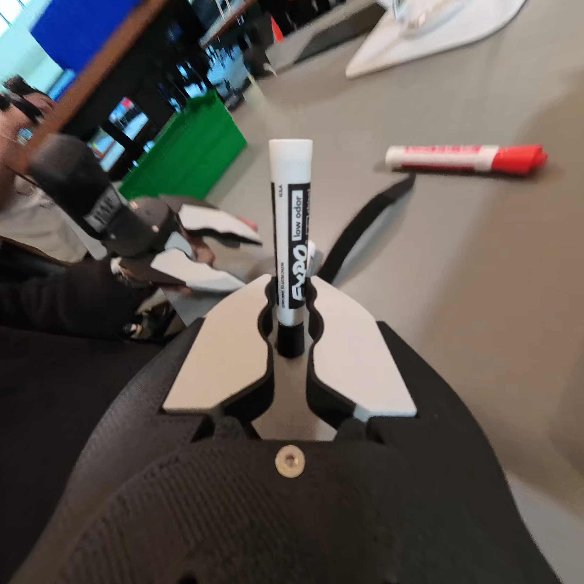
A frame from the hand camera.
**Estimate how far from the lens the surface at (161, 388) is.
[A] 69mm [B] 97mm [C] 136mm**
[A] 69mm

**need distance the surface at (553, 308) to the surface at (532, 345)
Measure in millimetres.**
25mm.

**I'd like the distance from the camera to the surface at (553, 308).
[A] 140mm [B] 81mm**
[A] 140mm

